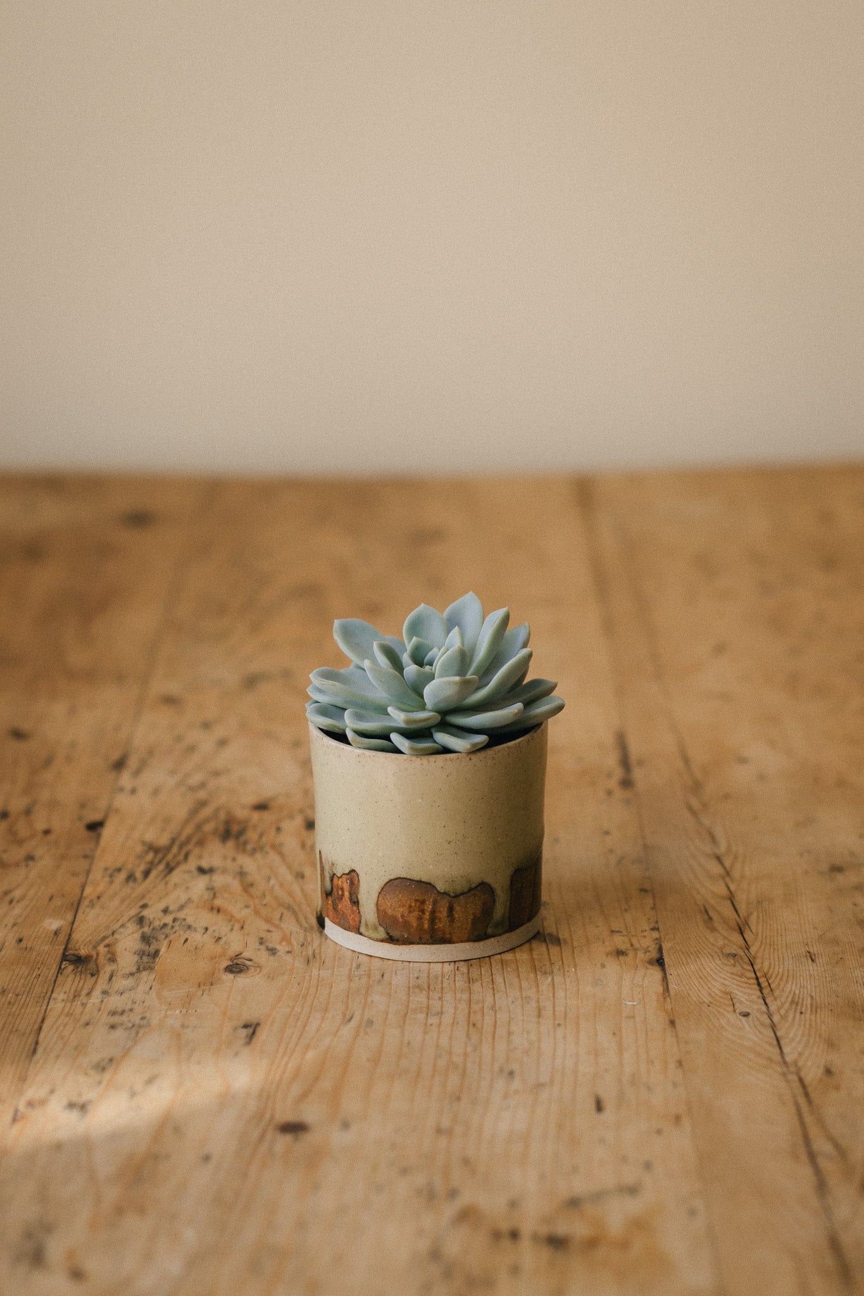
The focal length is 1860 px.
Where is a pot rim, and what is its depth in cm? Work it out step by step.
Pixel: (437, 754)
Endpoints: (310, 729), (535, 736)
Size in the image = √((535 - 310)² + (736 - 729)²) = 225 px
Actual size ≈ 7.6 cm
Distance from the camera = focal length · actual size / size in the image = 1860 · 7.6 / 225 = 62.8 cm
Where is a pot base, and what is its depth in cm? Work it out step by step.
Pixel: (433, 950)
Endpoints: (331, 940), (539, 929)
Size in the image = √((539 - 331)² + (940 - 929)²) = 208 px
Actual size ≈ 7.2 cm
Distance from the camera = focal length · actual size / size in the image = 1860 · 7.2 / 208 = 64.4 cm
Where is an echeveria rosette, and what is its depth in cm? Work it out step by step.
Pixel: (433, 682)
Endpoints: (309, 692), (549, 679)
Size in the image = √((549 - 309)² + (692 - 679)²) = 240 px
Actual size ≈ 8.2 cm
Distance from the camera = focal length · actual size / size in the image = 1860 · 8.2 / 240 = 63.5 cm
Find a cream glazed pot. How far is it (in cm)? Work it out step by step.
Pixel: (429, 848)
Endpoints: (318, 848), (540, 848)
Size in the image = 540 - 318 = 222 px
Actual size ≈ 7.6 cm
Distance from the camera = focal length · actual size / size in the image = 1860 · 7.6 / 222 = 63.7 cm
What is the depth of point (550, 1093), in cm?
57.5
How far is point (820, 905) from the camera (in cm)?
67.7
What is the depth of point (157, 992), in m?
0.627
